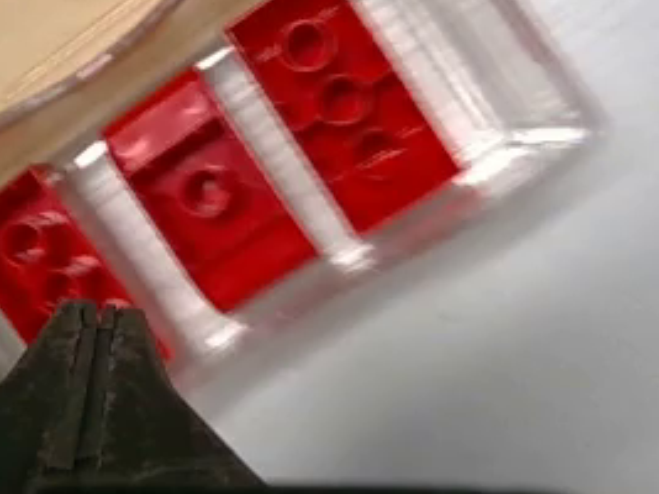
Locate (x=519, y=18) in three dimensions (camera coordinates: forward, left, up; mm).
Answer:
(208, -38, 47)

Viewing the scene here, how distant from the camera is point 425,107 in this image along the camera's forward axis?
248 millimetres

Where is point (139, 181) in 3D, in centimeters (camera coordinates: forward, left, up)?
(25.2, 5.0, 1.7)

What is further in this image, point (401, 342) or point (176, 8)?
point (401, 342)

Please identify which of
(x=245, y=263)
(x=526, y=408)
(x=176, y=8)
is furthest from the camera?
(x=526, y=408)

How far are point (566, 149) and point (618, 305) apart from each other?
0.139ft

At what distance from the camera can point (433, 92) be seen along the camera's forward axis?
27.1cm

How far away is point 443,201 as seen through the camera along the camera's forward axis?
24.1 cm

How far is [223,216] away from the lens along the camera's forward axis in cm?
25.1

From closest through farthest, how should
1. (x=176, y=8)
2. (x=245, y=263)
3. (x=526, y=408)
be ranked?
(x=176, y=8)
(x=245, y=263)
(x=526, y=408)

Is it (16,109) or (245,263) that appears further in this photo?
(245,263)

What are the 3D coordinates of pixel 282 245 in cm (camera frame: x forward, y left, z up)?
(24.9, 1.2, 0.0)

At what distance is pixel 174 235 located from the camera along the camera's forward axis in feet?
0.826

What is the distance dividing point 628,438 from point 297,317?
90 mm

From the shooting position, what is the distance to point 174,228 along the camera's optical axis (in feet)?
0.827

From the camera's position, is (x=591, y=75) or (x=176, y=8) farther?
(x=591, y=75)

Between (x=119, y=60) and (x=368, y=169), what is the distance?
67 millimetres

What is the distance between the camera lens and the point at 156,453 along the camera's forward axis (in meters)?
0.086

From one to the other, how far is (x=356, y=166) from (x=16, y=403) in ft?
0.518

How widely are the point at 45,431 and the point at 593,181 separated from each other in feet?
0.676

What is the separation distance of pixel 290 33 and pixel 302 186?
0.044 metres

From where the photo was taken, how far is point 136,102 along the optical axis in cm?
25.7

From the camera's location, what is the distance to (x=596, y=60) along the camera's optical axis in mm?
269
